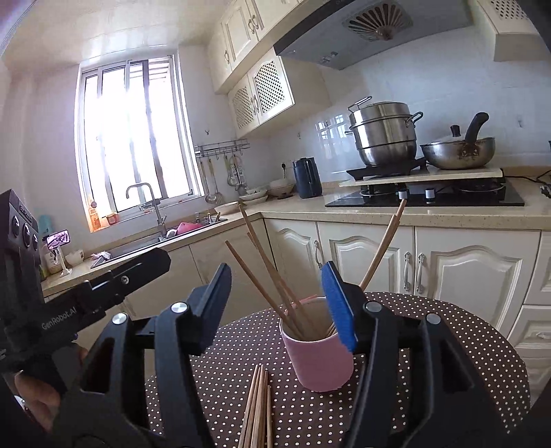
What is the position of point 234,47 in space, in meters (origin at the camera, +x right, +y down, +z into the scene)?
(-0.294, -1.153, 1.133)

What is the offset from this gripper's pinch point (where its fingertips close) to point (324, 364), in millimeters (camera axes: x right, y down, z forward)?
(51, 128, 55)

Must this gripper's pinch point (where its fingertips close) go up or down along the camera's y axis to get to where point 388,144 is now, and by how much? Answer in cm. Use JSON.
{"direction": "up", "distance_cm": 29.5}

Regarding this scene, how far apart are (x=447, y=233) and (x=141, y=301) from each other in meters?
1.200

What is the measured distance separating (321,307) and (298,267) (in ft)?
2.693

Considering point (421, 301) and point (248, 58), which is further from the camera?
point (248, 58)

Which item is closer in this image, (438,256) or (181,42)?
(438,256)

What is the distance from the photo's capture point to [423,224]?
0.476 m

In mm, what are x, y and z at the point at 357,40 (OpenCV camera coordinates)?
(397, -837, 724)

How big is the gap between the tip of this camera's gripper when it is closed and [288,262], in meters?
1.013

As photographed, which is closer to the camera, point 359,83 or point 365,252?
point 365,252

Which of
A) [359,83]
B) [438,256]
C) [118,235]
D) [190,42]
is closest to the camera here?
[438,256]

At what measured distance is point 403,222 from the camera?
532 millimetres

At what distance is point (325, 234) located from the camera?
82.0cm

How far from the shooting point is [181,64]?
4.476 ft

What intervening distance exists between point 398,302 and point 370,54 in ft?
3.982

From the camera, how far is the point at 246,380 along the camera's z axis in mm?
240

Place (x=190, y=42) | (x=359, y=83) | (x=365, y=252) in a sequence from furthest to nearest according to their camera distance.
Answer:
(x=190, y=42)
(x=359, y=83)
(x=365, y=252)

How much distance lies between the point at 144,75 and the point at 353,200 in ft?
6.176

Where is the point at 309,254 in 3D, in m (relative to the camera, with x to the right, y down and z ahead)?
(0.149, 0.190, 0.946)

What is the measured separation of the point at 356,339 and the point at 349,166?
4.485 ft

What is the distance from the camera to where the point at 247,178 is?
174.0 cm

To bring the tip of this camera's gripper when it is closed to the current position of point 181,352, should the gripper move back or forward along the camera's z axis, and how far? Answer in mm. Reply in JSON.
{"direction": "back", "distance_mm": 76}

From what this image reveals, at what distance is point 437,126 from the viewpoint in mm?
751

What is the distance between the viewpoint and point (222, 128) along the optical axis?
161.4 cm

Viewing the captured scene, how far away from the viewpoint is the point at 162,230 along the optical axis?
1245mm

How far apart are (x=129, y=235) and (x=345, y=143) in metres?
1.583
